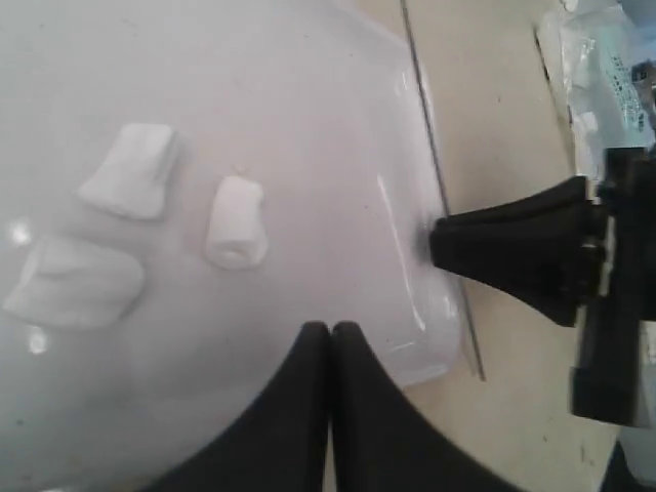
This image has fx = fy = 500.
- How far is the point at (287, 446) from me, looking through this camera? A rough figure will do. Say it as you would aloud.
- seven centimetres
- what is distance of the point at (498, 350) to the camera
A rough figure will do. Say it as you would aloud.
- thirty-five centimetres
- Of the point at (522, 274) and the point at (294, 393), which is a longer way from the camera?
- the point at (522, 274)
